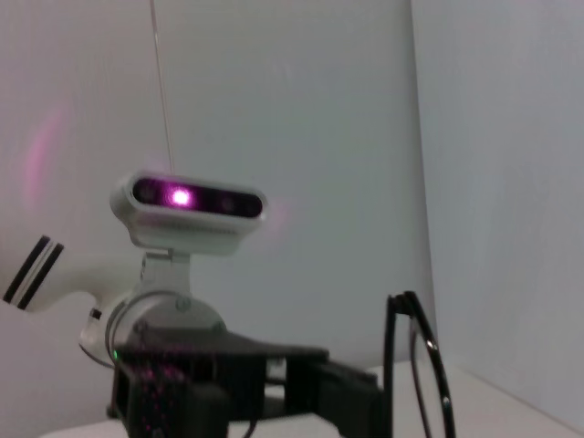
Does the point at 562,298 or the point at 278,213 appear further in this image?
the point at 278,213

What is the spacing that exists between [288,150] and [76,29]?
0.308 m

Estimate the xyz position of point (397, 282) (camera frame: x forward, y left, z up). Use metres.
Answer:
(0.853, -0.153, -0.096)

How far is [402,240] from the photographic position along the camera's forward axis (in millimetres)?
849

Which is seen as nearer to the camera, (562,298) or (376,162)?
(562,298)

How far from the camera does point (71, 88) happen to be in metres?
0.694

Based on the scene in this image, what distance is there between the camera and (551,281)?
0.619 m

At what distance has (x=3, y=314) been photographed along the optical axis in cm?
70.4

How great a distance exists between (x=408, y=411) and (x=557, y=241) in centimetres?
27.1

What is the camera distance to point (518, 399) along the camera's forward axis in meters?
0.692

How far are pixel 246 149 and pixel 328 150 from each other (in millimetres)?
120

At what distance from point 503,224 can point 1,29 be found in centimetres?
65.2

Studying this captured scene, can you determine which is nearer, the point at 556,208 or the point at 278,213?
the point at 556,208

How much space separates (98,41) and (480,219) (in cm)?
53.8

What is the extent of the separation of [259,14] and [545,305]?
1.685 ft

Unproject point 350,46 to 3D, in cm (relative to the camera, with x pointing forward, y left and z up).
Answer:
(79.3, -7.5, 24.9)

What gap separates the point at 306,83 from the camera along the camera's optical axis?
780 mm

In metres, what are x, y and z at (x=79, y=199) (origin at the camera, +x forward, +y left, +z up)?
(0.713, 0.280, 0.027)

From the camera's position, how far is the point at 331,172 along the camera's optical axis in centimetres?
80.4

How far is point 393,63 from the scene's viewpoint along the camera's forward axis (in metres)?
0.816

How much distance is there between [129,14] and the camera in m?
0.701
